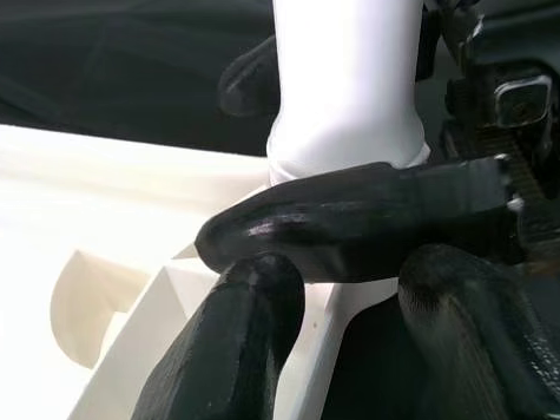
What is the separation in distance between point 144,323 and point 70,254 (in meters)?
0.057

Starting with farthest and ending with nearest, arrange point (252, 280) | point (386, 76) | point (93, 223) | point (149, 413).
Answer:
1. point (93, 223)
2. point (386, 76)
3. point (252, 280)
4. point (149, 413)

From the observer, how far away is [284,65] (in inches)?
5.06

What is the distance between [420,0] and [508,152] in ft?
0.141

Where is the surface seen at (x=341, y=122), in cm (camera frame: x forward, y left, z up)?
(12.6, -1.6, 2.3)

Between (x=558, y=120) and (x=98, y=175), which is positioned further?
(x=98, y=175)

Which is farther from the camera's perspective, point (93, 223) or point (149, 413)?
point (93, 223)

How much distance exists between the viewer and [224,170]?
166 mm

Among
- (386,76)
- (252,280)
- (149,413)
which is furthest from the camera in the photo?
(386,76)

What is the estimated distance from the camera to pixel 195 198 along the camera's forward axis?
0.573ft

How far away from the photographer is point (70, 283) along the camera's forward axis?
0.165 metres

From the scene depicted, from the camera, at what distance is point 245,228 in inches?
4.19

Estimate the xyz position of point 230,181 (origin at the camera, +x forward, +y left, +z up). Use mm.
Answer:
(166, 17, 10)

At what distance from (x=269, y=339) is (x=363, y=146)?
0.072 metres

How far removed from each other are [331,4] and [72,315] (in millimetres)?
126

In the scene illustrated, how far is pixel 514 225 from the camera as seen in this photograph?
3.65 inches

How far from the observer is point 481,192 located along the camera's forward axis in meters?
0.093

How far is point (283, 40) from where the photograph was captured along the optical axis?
12.4cm

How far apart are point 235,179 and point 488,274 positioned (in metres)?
0.104

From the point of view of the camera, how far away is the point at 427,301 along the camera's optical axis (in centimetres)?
8.2

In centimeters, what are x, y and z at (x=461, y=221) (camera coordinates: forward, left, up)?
(9.4, -3.6, -0.2)

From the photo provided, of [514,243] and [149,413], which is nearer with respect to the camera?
[149,413]
